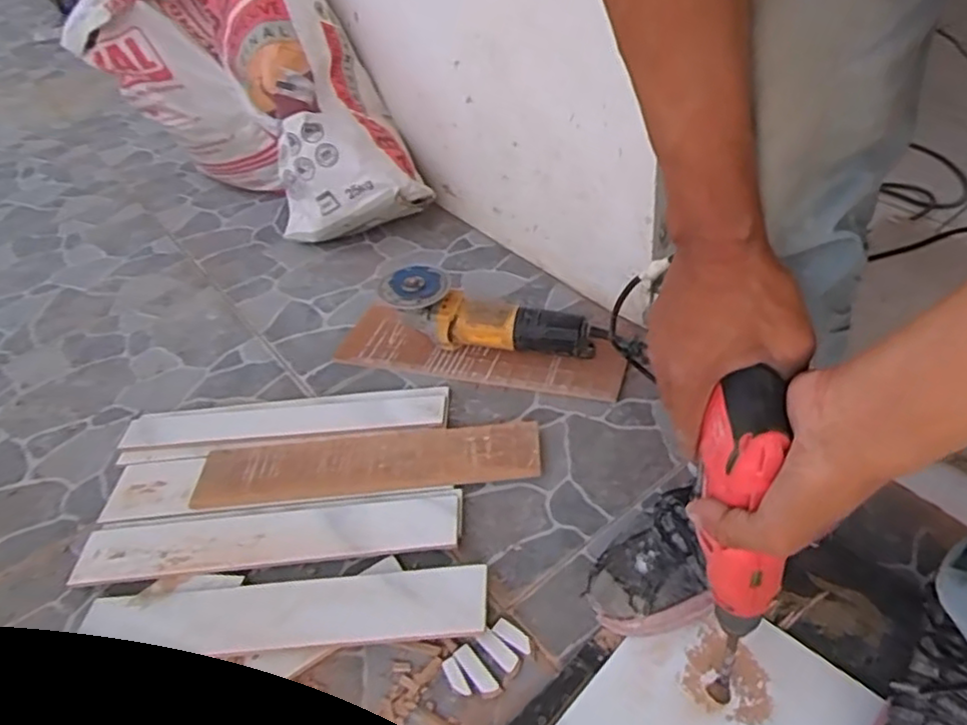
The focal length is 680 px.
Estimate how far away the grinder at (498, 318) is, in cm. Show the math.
Edge pixels: (379, 288), (591, 357)
True span ≈ 29.6 cm
Span in the image = √((591 − 379)² + (357 − 288)²) = 223 px
Distance = focal length × true span / span in the image = 680 × 29.6 / 223 = 90.3 cm
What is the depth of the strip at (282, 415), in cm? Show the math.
Edge pixels: (125, 432), (447, 403)
True span ≈ 40.7 cm
Span in the image = √((447 − 125)² + (432 − 403)²) = 323 px
Distance = focal length × true span / span in the image = 680 × 40.7 / 323 = 85.7 cm
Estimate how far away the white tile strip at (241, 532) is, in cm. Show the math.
Edge pixels: (77, 561), (461, 517)
True span ≈ 40.7 cm
Span in the image = √((461 − 77)² + (561 − 517)²) = 387 px
Distance = focal length × true span / span in the image = 680 × 40.7 / 387 = 71.5 cm
